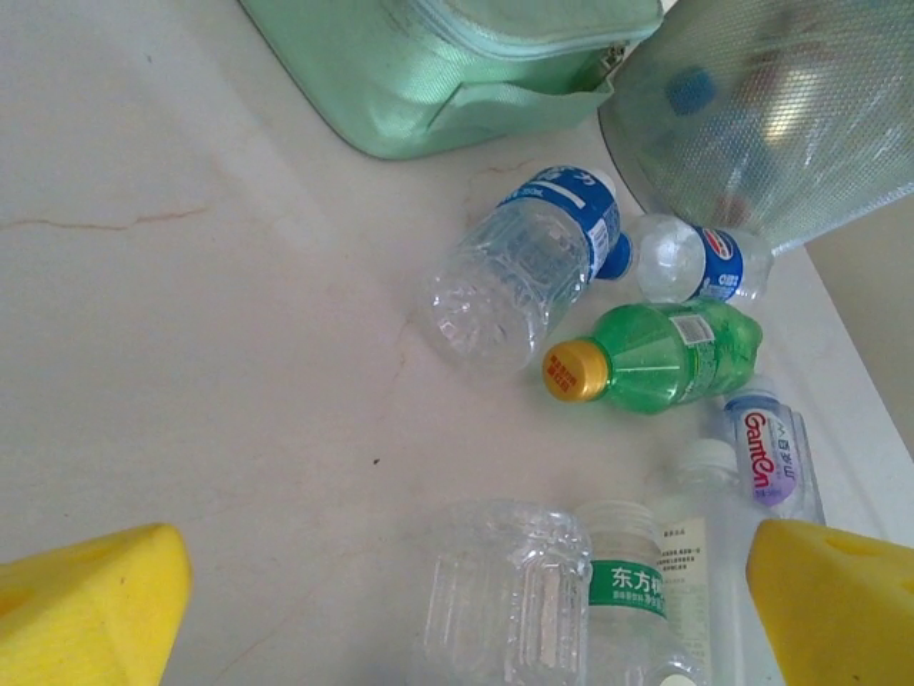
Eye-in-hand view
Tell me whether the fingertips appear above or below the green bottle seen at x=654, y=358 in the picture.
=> Below.
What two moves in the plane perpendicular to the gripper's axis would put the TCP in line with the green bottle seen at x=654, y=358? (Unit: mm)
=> Right: 96 mm, down: 58 mm.
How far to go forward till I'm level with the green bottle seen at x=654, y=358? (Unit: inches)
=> 7.2 in.
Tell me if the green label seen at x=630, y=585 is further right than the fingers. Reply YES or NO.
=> YES.
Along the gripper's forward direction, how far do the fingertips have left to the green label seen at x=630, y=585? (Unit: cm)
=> 9.4 cm.
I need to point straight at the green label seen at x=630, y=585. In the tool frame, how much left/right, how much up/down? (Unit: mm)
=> Right: 69 mm, down: 117 mm.
